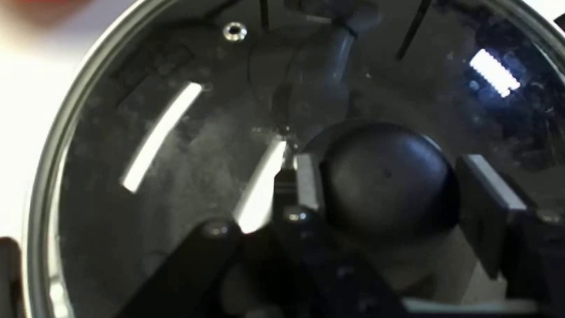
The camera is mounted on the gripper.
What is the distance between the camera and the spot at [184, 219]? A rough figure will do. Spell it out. Nine inches.
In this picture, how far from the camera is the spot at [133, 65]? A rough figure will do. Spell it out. Nine inches.
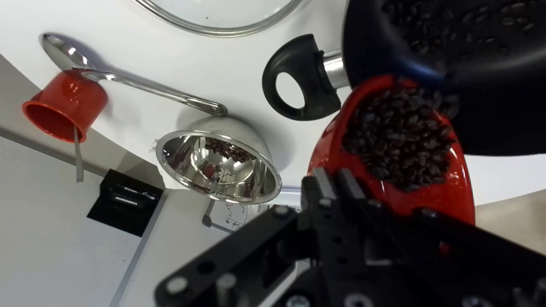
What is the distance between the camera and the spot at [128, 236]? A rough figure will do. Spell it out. Forty-five inches.
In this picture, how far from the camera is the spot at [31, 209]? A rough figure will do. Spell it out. Forty-two inches.
